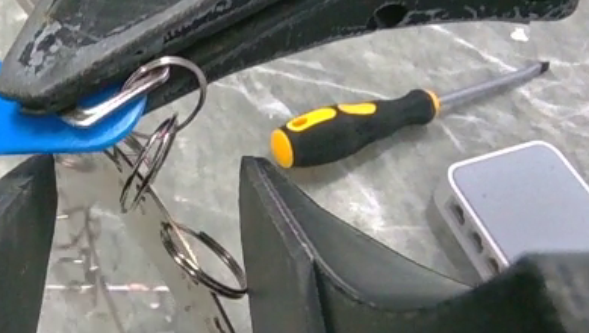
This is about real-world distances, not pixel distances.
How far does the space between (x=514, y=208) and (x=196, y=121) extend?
6.70 inches

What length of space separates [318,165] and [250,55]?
234 mm

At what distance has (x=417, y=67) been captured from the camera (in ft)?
1.413

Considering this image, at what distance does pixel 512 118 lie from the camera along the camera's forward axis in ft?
1.381

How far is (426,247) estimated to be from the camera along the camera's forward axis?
359 mm

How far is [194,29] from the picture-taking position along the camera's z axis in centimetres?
11.9

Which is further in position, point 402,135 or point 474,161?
point 402,135

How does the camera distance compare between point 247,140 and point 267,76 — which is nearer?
point 247,140

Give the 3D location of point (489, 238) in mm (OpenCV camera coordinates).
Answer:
(92, 33, 343)

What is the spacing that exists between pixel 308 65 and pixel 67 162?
0.528 ft

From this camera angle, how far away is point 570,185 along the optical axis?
1.214 feet

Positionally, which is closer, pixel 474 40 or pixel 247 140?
pixel 247 140

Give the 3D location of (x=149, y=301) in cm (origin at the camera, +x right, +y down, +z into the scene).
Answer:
(-6.9, 6.4, 31.2)

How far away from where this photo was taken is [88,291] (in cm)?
30.8

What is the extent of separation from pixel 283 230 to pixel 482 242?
0.266 m

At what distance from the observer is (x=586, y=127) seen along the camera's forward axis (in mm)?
427

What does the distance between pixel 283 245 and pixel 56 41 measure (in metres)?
0.058

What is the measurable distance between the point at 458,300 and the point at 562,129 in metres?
0.405

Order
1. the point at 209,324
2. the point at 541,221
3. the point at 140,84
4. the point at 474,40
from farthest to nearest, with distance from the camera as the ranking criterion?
the point at 474,40, the point at 541,221, the point at 209,324, the point at 140,84

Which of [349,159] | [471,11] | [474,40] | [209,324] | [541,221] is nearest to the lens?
[471,11]

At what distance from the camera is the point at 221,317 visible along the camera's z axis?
1.015 ft

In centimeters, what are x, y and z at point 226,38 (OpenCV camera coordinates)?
(-1.3, -2.5, 12.5)

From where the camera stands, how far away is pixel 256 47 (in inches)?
5.12
